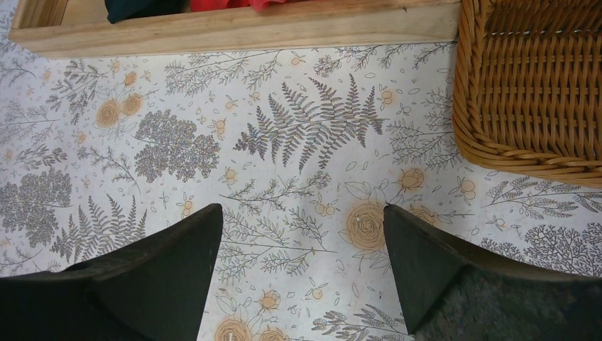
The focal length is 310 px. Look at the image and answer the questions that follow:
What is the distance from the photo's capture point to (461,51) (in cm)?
21.7

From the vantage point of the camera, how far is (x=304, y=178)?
0.302 metres

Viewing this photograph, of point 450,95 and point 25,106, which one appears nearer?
point 450,95

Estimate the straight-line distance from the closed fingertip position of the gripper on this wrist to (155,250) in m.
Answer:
0.074

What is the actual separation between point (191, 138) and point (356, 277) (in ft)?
0.771

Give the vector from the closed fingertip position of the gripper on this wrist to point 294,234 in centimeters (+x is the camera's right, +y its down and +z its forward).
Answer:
(-0.8, 4.0, 14.5)

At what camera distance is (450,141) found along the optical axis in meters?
0.266

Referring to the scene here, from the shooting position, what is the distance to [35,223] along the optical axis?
1.343ft

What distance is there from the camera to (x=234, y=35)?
0.324 m

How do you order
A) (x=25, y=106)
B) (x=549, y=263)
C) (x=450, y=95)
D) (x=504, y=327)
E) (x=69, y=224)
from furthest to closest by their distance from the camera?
(x=25, y=106) > (x=69, y=224) > (x=450, y=95) > (x=549, y=263) > (x=504, y=327)

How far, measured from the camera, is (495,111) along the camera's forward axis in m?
0.250

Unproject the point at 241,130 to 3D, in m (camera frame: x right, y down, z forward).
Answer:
(-0.068, -0.048, 0.335)

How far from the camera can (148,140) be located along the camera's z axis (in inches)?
14.71

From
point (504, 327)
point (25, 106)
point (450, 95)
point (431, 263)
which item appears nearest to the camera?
point (504, 327)

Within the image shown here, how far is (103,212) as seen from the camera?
1.229ft

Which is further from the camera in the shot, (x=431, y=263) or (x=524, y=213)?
(x=524, y=213)

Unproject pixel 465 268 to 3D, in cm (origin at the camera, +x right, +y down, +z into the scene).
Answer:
(3.9, 2.3, 7.5)

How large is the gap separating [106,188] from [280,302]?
264mm

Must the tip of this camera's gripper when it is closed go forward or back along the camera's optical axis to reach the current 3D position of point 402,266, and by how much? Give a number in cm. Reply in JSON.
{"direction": "back", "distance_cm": 2.9}

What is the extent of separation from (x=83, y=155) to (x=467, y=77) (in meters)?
0.451

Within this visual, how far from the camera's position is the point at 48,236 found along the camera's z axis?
397mm

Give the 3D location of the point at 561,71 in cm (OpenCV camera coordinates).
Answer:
(20.6, -8.2, 24.3)

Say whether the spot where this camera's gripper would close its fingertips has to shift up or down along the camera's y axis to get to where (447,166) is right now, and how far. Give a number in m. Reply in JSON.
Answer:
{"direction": "up", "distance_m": 0.024}

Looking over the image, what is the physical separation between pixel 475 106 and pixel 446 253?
160 mm

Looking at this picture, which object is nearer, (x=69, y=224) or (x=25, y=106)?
(x=69, y=224)

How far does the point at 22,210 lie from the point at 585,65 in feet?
2.138

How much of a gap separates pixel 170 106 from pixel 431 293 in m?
0.364
